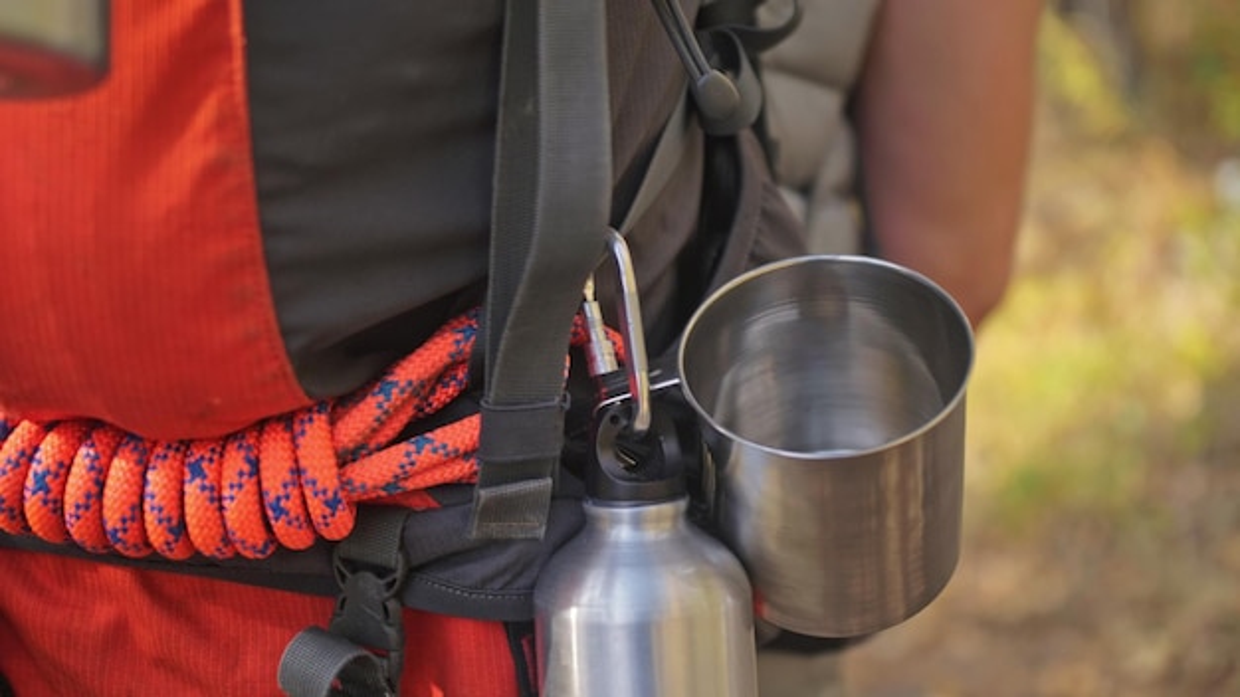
(1) how big is the metal cup lengthwise
(A) 2.1 inches (B) 3.2 inches (C) 1.4 inches (D) 4.7 inches
Solution: (D) 4.7 inches
(2) will need to grip the metal cup, how wide is it
(A) 8.7 inches (B) 5.3 inches (C) 3.2 inches (D) 2.0 inches
Solution: (C) 3.2 inches
(3) How long is the bottle neck, measured along its longest visible side?
(A) 1.2 inches (B) 0.7 inches
Solution: (A) 1.2 inches
(4) Can you tell how far the bottle neck is from the camera?
(A) 3.7 inches (B) 14.7 inches (C) 7.4 inches (D) 29.2 inches
Solution: (D) 29.2 inches
(5) Along the viewing direction, how far away is the metal cup?
(A) 5.5 inches (B) 10.0 inches (C) 32.5 inches (D) 18.0 inches
Solution: (C) 32.5 inches
(6) Give an estimate of the overall length of the metal carabiner clip.
(A) 2.6 inches (B) 1.4 inches
Solution: (A) 2.6 inches
